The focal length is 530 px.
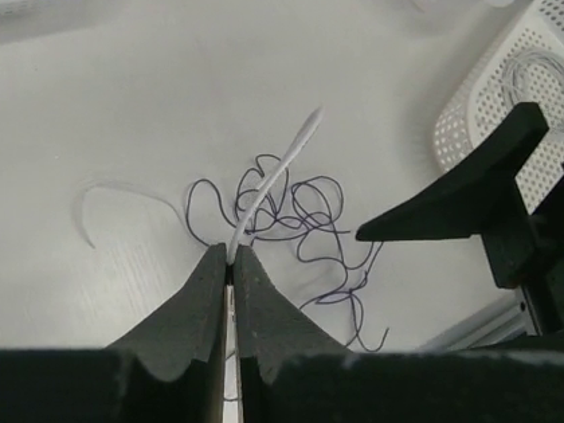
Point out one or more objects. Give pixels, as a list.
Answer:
- pale strand (293, 147)

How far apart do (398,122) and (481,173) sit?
335mm

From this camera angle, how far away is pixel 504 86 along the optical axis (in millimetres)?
696

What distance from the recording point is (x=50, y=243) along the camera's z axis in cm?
43.5

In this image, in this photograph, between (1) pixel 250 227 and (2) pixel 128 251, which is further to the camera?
(1) pixel 250 227

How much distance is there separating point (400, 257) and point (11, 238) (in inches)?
15.55

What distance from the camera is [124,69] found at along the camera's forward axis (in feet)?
1.594

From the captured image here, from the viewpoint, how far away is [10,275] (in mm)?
418

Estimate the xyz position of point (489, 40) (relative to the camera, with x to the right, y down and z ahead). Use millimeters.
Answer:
(269, -223, 703)

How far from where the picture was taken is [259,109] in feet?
1.782

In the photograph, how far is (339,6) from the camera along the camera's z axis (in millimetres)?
608

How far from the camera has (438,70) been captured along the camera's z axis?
0.659 meters

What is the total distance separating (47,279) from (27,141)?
121 millimetres

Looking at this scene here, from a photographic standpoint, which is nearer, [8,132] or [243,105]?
[8,132]

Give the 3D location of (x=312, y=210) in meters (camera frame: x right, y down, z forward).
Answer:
(0.030, -0.002, 0.552)

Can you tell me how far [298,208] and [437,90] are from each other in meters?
0.248

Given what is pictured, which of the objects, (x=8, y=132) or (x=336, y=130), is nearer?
(x=8, y=132)

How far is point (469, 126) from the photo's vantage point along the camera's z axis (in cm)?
54.8
